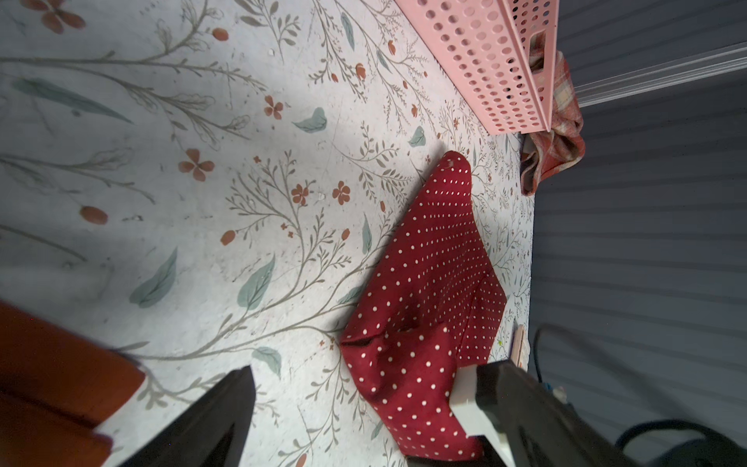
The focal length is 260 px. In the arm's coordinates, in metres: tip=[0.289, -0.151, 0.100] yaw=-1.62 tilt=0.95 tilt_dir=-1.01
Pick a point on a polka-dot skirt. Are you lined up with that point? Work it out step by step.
Polka-dot skirt: pixel (428, 274)
Spot straight below the gripper: (262, 328)
Gap right in the picture ≈ 0.163 m
Gap up in the picture ≈ 0.014 m
Picture right, in the arm's axes = (cos(yaw), sin(yaw)) = (cos(-1.62), sin(-1.62)) = (-0.049, -0.999)
Picture up, in the arm's axes = (-sin(yaw), cos(yaw)) = (0.999, -0.049)
Move = gap right · picture right + gap up · picture up = 0.163 · (-0.049, -0.999) + 0.014 · (0.999, -0.049) = (0.006, -0.164) m
Target = tip + move = (0.289, -0.151) + (0.006, -0.164) = (0.295, -0.315) m
Distance to move = √(0.006² + (-0.164)²) = 0.164 m
Lined up (within 0.02 m)? 0.164 ≥ 0.02, so no
